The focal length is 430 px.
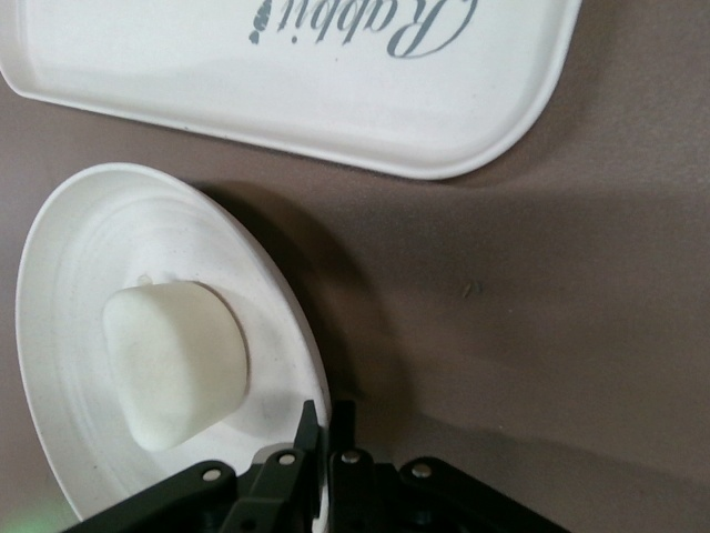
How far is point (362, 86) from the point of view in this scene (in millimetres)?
145

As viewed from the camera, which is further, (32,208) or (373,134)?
(32,208)

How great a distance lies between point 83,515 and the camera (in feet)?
0.697

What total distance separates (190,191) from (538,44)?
117 mm

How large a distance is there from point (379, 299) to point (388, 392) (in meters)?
0.035

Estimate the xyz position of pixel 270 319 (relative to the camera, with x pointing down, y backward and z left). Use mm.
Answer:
(20, -169, 34)

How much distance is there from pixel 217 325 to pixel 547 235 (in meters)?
0.124

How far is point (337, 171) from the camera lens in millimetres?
158

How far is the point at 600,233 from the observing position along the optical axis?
0.390 feet

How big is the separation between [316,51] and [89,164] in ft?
0.528

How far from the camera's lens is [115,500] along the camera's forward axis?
0.718ft

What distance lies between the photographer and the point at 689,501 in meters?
0.118

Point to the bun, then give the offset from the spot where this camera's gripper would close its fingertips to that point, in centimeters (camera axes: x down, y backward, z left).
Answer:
[175,365], offset (-2.5, 1.0, 5.5)

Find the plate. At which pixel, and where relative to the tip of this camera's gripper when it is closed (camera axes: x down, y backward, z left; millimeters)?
[79, 255], offset (-66, -46, 126)

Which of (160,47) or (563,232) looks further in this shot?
(160,47)

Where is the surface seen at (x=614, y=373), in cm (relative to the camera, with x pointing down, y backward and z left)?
(3.0, -12.2, -7.4)

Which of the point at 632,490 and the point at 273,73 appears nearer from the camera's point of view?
the point at 632,490

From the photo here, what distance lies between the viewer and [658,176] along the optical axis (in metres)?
0.110

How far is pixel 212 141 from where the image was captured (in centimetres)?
18.7
